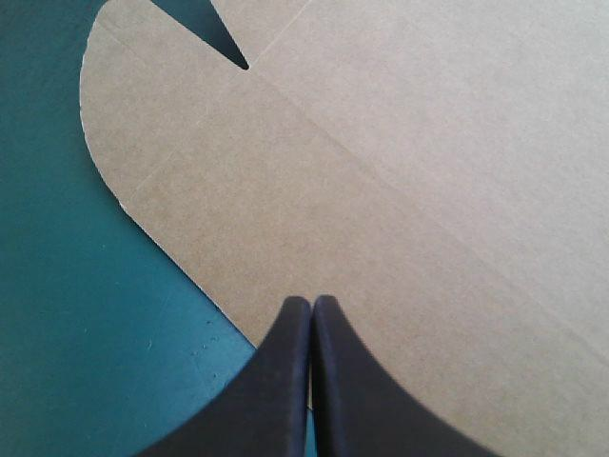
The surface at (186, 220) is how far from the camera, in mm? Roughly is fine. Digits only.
247

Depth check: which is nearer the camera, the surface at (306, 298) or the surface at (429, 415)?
surface at (429, 415)

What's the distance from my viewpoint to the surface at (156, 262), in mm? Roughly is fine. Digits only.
236

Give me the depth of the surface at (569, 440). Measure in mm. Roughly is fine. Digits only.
203

